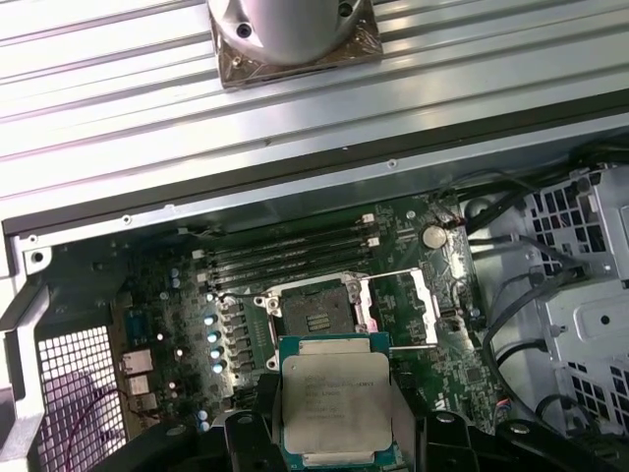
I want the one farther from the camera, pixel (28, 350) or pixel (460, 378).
pixel (460, 378)
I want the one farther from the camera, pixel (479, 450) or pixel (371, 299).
pixel (371, 299)
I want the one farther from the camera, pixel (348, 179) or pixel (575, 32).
pixel (575, 32)
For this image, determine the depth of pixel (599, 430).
310 mm
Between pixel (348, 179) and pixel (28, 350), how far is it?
196 mm
